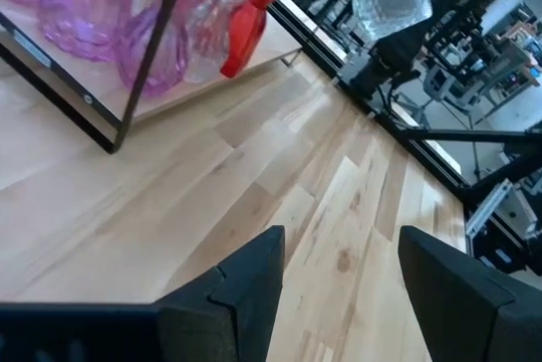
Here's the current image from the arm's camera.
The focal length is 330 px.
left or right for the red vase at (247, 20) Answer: left
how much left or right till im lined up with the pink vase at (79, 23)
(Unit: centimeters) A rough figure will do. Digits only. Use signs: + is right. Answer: -21
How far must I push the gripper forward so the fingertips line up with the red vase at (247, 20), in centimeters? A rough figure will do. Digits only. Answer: 31
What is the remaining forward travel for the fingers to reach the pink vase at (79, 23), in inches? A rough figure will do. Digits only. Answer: 8
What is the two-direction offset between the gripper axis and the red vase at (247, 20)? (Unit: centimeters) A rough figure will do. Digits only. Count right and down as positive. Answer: [-9, -10]
